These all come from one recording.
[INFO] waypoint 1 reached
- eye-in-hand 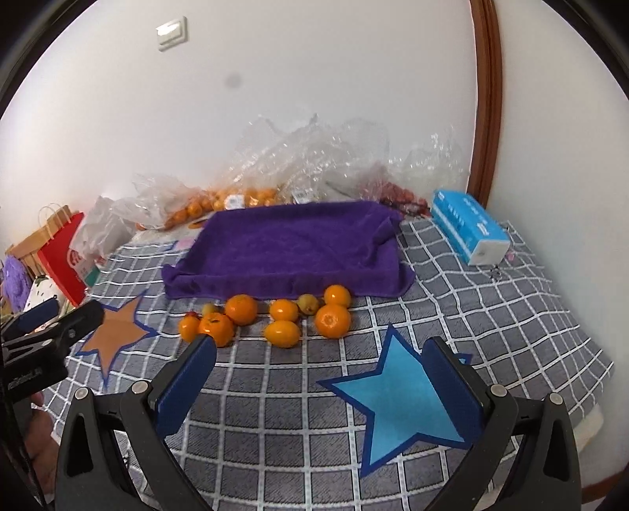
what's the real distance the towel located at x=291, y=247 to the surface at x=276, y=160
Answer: 23.1 cm
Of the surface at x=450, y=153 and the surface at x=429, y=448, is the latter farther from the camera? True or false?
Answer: false
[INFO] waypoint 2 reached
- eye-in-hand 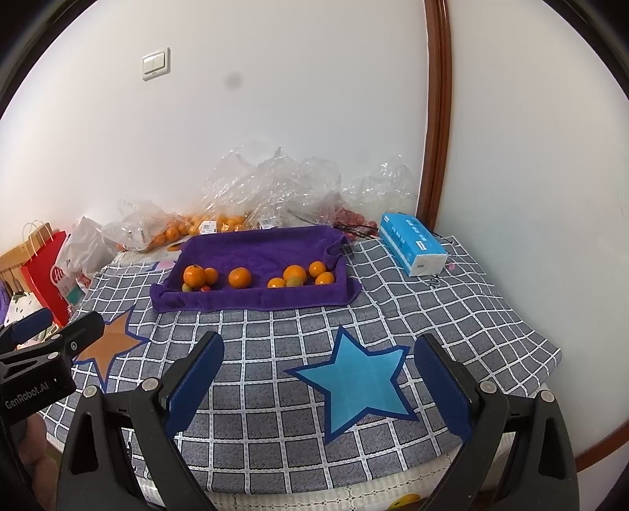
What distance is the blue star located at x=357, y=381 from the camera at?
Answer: 28.4 cm
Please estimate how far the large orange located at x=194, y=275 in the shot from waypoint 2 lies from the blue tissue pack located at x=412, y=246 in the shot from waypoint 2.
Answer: 40.1 cm
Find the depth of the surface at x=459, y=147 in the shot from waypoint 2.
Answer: 53.4 cm
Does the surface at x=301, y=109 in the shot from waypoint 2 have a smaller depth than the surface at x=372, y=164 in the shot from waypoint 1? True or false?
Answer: false
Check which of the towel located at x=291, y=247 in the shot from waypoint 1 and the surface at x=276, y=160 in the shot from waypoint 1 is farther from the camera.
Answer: the surface at x=276, y=160 in the shot from waypoint 1
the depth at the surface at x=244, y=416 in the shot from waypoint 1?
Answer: 20.2 cm
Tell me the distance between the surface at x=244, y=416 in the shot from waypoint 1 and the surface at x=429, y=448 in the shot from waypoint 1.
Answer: 18.4 cm
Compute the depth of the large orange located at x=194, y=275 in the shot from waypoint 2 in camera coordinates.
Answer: 38.0 cm
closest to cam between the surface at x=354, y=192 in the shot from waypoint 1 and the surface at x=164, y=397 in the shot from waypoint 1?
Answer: the surface at x=164, y=397 in the shot from waypoint 1
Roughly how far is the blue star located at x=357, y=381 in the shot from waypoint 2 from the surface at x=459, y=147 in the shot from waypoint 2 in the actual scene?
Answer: 64.3 cm
